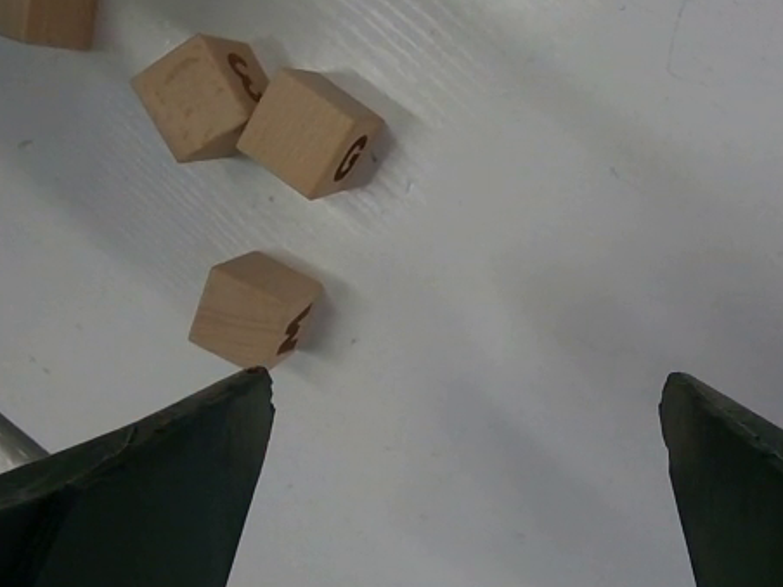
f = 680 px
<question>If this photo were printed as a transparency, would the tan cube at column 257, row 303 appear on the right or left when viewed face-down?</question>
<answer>right</answer>
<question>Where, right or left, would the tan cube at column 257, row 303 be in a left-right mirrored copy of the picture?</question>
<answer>right</answer>
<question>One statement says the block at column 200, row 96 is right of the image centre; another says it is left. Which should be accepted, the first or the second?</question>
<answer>the second</answer>
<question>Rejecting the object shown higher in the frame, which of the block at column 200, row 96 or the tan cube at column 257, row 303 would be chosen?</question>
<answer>the tan cube</answer>
